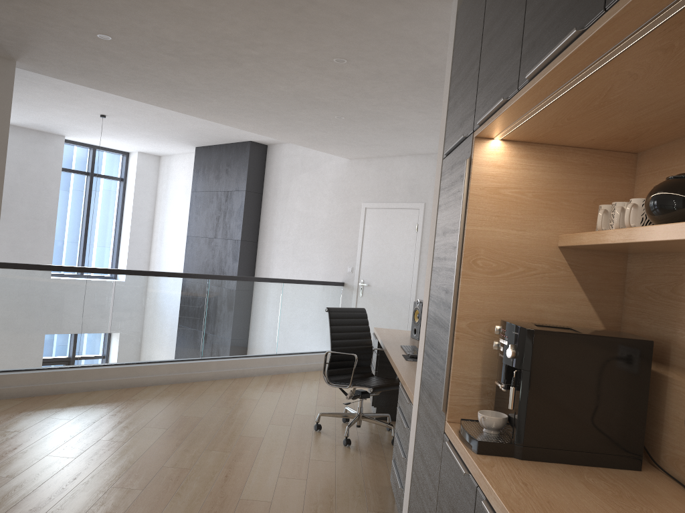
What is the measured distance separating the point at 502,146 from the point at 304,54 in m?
2.14

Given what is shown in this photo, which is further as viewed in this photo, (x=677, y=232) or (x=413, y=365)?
(x=413, y=365)

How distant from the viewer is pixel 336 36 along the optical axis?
138 inches

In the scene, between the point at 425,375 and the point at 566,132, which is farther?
the point at 425,375

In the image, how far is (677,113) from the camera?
1.61 meters

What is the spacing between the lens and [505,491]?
1.49m

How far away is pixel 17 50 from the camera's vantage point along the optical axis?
4.39 metres

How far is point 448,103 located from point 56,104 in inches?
254

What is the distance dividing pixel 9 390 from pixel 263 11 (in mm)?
3671

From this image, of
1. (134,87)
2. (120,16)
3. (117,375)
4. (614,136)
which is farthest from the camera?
(117,375)

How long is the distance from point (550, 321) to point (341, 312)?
9.42ft

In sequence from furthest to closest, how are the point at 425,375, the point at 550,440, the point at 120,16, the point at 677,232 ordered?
the point at 120,16 → the point at 425,375 → the point at 550,440 → the point at 677,232

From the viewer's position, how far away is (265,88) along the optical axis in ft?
15.6

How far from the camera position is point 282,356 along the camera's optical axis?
22.7 feet

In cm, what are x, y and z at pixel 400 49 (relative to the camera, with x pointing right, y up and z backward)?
(35, 126, -361)

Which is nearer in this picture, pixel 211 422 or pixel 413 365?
pixel 413 365

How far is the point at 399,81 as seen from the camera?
4.23 m

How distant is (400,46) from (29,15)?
229 cm

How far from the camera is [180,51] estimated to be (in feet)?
13.3

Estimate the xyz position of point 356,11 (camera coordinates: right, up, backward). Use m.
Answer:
(0.08, 1.29, -3.12)

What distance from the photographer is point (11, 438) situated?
12.8 feet

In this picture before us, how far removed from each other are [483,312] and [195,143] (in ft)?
26.5

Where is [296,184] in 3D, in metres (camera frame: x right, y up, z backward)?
(-0.66, 1.03, -8.43)
